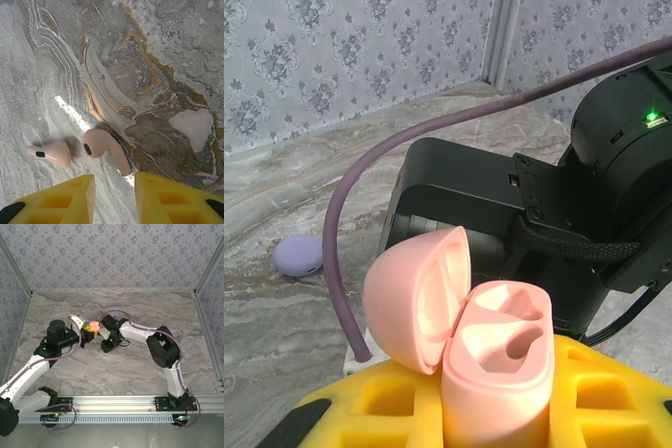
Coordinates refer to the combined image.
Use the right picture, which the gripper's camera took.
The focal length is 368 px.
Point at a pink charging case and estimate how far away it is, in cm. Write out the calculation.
Location: (495, 364)
Endpoints: (372, 337), (553, 337)
Size in pixels = 553 − 372 = 181 px
True size ≈ 3.5 cm
Distance = focal length × true size ÷ size in pixels = 368 × 3.5 ÷ 181 = 7.1 cm
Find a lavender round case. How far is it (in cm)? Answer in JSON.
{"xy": [301, 255], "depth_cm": 37.0}
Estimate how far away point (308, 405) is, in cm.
6.0
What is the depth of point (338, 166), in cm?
51.4
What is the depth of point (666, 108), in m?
0.137
